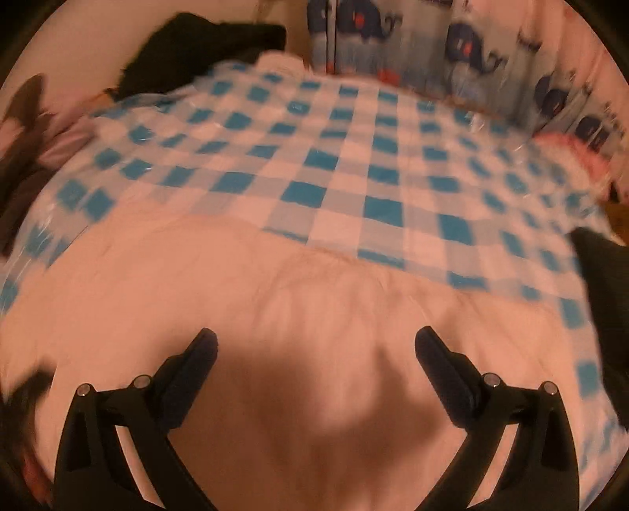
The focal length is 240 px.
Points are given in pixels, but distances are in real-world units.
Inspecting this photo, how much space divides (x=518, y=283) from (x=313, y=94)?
612 mm

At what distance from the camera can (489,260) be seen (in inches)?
10.51

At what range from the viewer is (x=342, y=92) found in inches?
20.69

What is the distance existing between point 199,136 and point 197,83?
273 millimetres

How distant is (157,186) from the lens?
1.051ft

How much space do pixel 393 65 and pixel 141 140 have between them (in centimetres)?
84.2

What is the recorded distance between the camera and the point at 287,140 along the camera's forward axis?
426 mm

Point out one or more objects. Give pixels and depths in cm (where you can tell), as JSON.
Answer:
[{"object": "white garment", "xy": [274, 314]}, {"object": "checked sheet", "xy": [334, 177], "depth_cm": 35.8}]

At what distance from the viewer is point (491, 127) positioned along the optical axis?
1.487 ft

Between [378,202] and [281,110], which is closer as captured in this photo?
[378,202]

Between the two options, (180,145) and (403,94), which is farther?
(403,94)

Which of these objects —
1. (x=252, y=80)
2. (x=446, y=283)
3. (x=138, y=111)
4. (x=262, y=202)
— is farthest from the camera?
(x=252, y=80)

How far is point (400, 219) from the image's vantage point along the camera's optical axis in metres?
0.31

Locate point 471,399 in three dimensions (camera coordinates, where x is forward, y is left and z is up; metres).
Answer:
(0.061, -0.053, -0.047)

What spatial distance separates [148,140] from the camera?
387 millimetres

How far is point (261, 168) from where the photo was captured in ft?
1.18

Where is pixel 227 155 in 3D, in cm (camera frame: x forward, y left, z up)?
(38.4, 16.0, 19.3)

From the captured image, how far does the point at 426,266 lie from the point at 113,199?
471mm
